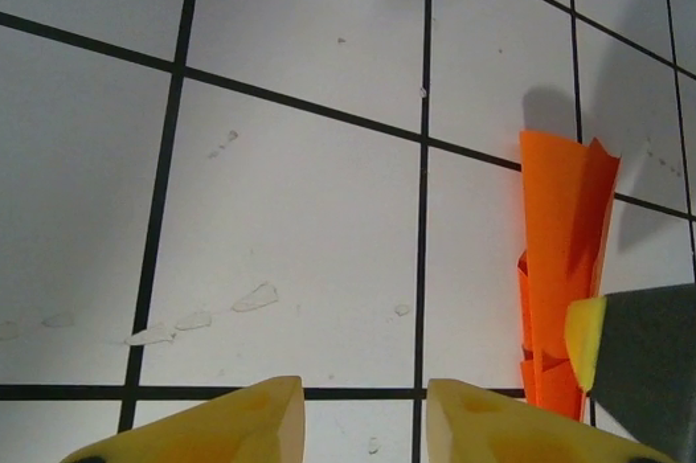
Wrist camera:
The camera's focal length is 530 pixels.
State whether the plane at (560, 244) appears left or right of the gripper.
right
how far in front of the tool tip is the plane at (560, 244), along the approach
Report lengths in mm. Roughly is fine. Leave out the unit.
139
